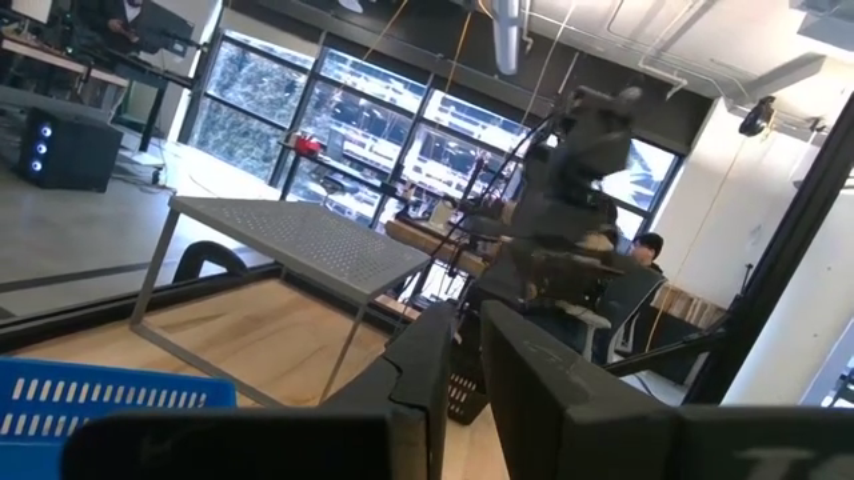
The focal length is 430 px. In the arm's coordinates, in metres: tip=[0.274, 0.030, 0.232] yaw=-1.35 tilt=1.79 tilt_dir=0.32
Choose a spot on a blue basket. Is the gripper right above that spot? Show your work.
Blue basket: pixel (58, 395)
Going straight down, the gripper lands: below the image
Offset right in the image: about -0.200 m
Offset up in the image: about 0.174 m
Image right, in the arm's axes = (cos(yaw), sin(yaw)) = (cos(-1.35), sin(-1.35)) = (0.219, -0.976)
Image up, in the arm's axes = (-sin(yaw), cos(yaw)) = (0.976, 0.219)
Move = offset right * image right + offset up * image up = -0.200 * (0.219, -0.976) + 0.174 * (0.976, 0.219) = (0.126, 0.233) m
New position = tip + move = (0.274, 0.030) + (0.126, 0.233) = (0.400, 0.263) m
Distance to move = sqrt(0.126^2 + 0.233^2) = 0.265 m
Lined up (within 0.02 m)? 0.265 >= 0.02, so no
